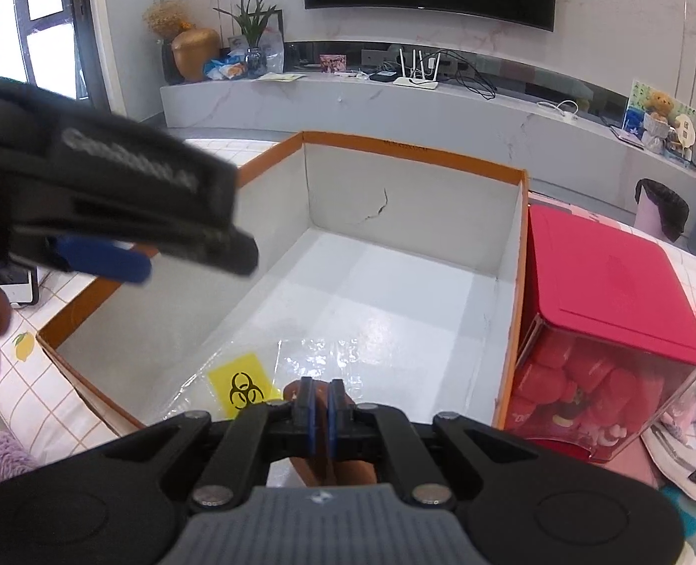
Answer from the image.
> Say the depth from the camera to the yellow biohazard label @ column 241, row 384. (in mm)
241 mm
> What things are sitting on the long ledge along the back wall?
Vases, a plant, a white router, cables, plastic packaging and a teddy bear.
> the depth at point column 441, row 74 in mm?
1570 mm
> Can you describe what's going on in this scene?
A dark gripper reaches into an open white box with orange-brown edges, which holds a clear plastic bag with a warning label and a brown object near the jaws. The box sits on a surface with a grid pattern, beside a clear container with a lid. Behind it, a pale marble-look ledge holds vases, a router and other small items below a wall-mounted screen.
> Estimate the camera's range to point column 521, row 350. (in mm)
176 mm
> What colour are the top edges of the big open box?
They are orange-brown.
